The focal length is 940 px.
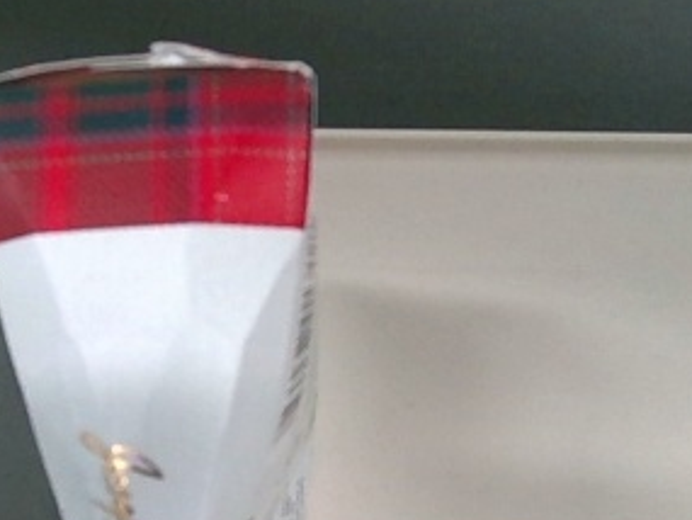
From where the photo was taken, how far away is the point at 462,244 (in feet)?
1.170

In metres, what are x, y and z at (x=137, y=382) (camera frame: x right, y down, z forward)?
(-0.025, 0.015, 0.111)

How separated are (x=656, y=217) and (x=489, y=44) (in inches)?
3.51

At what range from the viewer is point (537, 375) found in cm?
35.5

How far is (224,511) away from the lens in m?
0.112

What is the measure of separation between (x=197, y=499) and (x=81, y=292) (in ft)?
0.094

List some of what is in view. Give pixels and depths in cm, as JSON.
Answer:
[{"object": "red cookie box", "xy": [144, 455], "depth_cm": 10.9}]

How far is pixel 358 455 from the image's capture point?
1.138 ft

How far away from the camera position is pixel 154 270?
0.373ft

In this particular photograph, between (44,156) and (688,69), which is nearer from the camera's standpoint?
(44,156)

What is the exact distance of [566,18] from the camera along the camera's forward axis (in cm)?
36.6

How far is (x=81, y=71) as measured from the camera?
11.7cm

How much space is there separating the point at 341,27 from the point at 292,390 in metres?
0.256

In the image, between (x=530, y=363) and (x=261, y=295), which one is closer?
(x=261, y=295)

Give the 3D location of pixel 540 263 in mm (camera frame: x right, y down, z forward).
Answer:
(71, 2, 359)

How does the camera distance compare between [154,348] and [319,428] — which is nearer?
[154,348]

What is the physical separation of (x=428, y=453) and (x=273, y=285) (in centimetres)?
24.6

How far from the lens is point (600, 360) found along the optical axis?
0.358m
